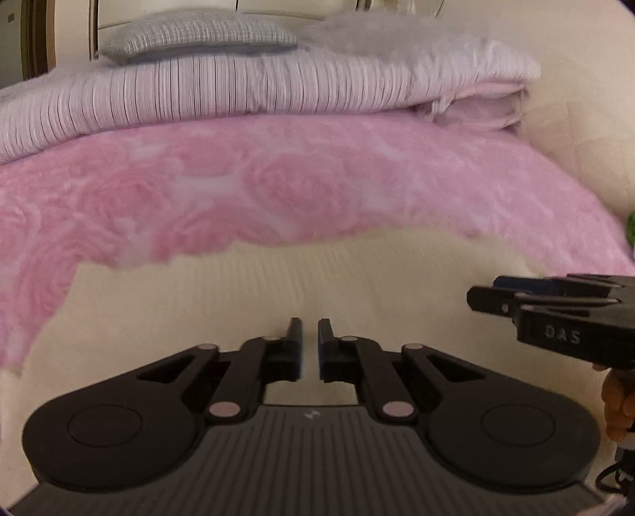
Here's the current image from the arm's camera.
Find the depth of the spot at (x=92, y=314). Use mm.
~162 millimeters
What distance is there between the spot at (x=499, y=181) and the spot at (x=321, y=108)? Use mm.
~342 millimeters
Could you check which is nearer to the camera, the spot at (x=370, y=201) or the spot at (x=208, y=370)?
The spot at (x=208, y=370)
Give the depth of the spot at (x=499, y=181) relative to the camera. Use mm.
~406 millimeters
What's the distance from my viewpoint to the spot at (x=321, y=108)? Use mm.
~506 millimeters
